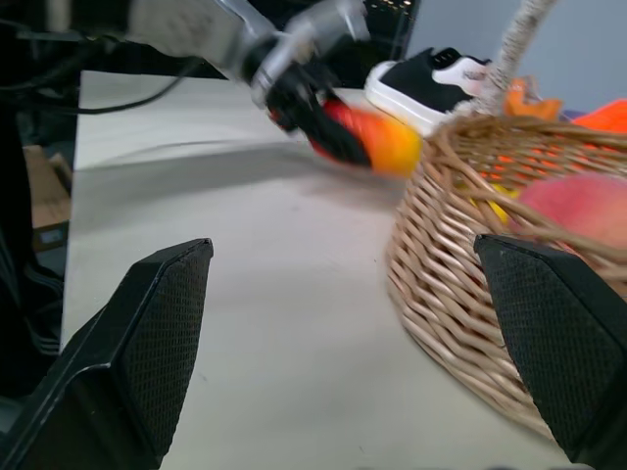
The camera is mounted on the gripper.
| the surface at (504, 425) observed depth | 181 mm |
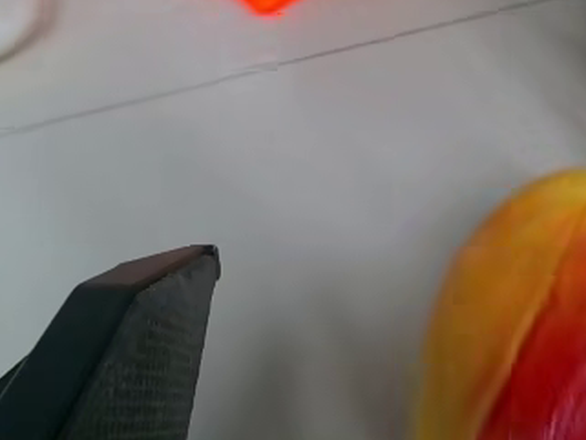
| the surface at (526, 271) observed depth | 144 mm |
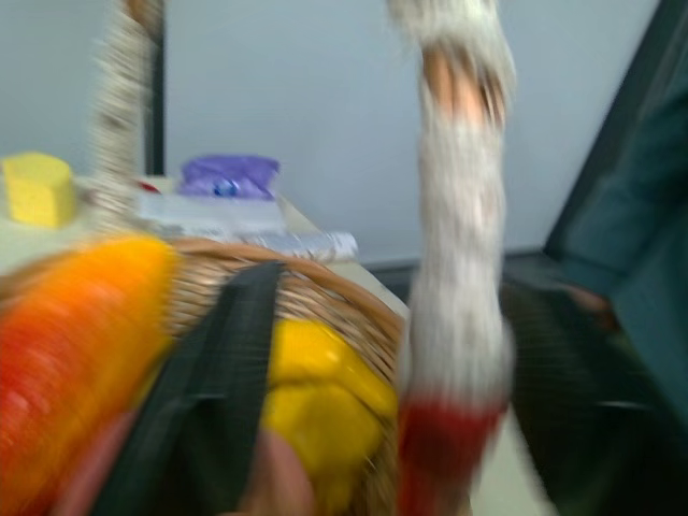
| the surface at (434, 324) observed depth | 74 mm |
